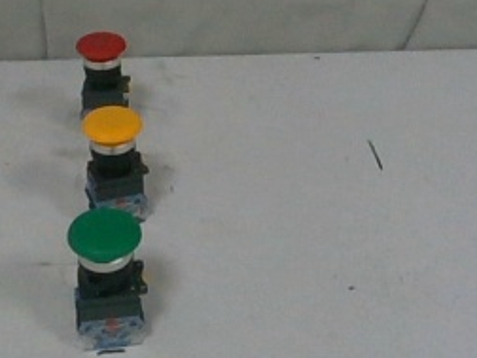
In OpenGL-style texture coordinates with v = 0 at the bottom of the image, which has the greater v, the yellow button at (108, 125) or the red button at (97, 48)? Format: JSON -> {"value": "the red button"}
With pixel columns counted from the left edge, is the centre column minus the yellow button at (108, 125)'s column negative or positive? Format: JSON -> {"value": "positive"}
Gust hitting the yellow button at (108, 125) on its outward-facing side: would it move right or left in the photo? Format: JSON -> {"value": "right"}
